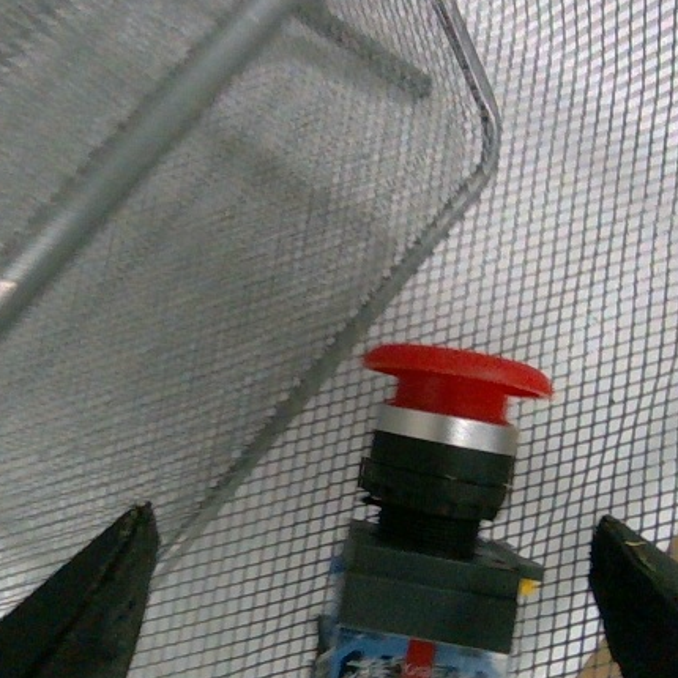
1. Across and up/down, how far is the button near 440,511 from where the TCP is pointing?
Right 1.6 cm; down 0.9 cm.
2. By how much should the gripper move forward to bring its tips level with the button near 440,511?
~1.0 cm.
